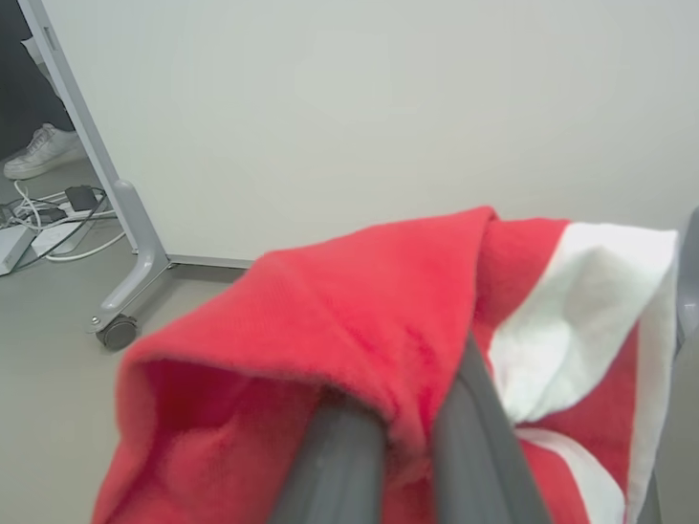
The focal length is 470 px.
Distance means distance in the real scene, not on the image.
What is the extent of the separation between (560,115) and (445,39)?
17.8cm

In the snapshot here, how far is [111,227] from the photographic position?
1.29 metres

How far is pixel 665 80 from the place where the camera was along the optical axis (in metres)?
0.50

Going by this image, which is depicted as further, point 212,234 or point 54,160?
point 54,160

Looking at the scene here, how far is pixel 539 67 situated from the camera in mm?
543

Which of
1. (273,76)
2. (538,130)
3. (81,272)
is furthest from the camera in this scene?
(81,272)

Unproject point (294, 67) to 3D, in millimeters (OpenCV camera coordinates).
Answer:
(-76, -270, 653)

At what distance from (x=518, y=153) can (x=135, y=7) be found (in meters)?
0.57

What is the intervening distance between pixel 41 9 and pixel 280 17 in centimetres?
38.8

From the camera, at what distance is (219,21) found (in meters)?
0.65

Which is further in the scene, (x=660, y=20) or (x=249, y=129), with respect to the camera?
(x=249, y=129)

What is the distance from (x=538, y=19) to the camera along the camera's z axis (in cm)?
51.3

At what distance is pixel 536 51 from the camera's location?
0.53m

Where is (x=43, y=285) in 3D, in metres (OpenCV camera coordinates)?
(-0.678, 0.051, 1.121)

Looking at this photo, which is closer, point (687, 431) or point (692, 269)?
point (687, 431)

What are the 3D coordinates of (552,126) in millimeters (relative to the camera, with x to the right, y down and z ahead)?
(266, -180, 583)

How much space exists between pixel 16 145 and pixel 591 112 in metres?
1.75

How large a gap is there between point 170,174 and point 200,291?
254 mm

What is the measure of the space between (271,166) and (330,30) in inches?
9.64

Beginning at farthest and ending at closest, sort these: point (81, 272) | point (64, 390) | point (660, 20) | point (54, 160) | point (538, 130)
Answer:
point (54, 160) → point (81, 272) → point (64, 390) → point (538, 130) → point (660, 20)

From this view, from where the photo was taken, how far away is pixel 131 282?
3.047ft

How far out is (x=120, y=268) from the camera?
3.689ft

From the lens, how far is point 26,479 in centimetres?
71.6
